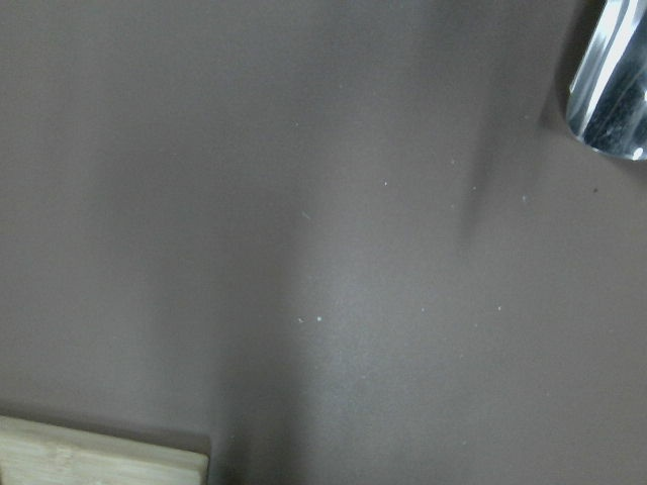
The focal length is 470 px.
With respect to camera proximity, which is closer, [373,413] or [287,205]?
[287,205]

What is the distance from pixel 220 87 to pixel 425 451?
24.6 centimetres

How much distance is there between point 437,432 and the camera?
0.936 ft

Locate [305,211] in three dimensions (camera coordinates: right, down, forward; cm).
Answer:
(-1.1, -1.7, 26.3)

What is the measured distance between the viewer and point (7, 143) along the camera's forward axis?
26.4cm

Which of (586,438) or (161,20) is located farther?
(586,438)

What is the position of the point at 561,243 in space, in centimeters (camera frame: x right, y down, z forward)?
(13.1, 0.1, 25.9)

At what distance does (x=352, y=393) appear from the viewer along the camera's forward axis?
0.283m

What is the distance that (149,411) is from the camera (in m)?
0.292

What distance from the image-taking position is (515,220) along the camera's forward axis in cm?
25.8

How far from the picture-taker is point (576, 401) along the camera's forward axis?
0.908ft

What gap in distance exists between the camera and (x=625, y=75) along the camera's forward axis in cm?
22.1

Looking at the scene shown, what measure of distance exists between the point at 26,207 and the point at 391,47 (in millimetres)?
225

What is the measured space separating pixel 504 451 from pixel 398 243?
0.146 meters

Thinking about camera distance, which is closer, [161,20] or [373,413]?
[161,20]

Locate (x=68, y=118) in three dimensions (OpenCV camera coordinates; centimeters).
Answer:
(-14.3, -6.8, 25.9)

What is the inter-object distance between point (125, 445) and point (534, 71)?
1.050 ft

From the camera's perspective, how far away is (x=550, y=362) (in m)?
0.273

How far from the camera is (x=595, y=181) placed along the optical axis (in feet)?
0.827

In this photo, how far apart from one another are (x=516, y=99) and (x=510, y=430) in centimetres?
19.3

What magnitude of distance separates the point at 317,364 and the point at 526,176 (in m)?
0.160
